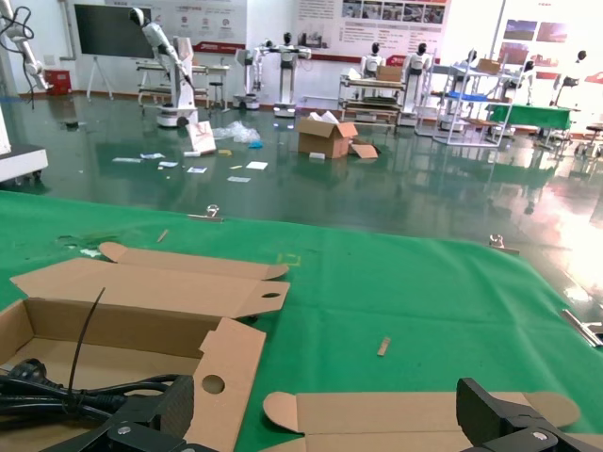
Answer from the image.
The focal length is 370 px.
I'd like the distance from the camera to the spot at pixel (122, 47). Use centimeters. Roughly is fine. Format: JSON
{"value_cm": 530}
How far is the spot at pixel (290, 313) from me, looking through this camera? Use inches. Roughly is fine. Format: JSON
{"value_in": 20}
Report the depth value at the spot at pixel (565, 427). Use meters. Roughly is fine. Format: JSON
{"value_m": 0.36}
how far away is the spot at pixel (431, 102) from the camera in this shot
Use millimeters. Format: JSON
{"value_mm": 5346}
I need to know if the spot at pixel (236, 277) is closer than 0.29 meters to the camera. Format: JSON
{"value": false}
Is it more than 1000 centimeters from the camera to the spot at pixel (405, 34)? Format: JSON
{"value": false}
